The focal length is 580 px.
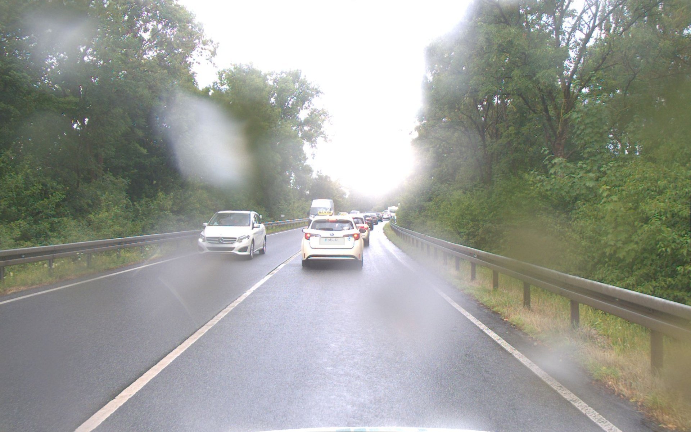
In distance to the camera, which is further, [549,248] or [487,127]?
[487,127]

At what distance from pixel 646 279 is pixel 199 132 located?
87.7ft

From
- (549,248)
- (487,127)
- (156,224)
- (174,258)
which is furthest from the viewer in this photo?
(487,127)

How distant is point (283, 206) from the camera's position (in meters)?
70.4

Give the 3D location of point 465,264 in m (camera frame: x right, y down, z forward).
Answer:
(3.15, 1.37, 16.02)

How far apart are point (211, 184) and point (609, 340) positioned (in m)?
41.1

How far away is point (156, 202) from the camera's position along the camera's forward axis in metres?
29.4

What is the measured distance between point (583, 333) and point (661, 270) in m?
3.01

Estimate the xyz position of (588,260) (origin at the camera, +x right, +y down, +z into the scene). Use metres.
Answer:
(4.66, 0.91, 11.42)

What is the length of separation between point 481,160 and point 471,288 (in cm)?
2174

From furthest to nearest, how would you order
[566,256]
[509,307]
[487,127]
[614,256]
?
[487,127], [566,256], [614,256], [509,307]

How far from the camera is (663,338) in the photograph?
616 centimetres

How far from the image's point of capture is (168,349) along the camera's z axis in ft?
21.1

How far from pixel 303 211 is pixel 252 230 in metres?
58.6

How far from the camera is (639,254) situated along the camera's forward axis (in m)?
10.3

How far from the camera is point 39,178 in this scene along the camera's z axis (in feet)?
66.4

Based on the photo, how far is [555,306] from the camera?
377 inches

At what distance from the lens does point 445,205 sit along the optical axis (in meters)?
29.3

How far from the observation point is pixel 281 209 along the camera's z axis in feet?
227

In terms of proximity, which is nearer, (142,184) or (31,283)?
(31,283)

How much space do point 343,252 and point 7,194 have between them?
10033 millimetres

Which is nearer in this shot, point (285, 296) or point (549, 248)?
point (285, 296)

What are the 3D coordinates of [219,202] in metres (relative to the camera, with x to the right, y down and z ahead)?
(-10.05, -0.75, 44.26)
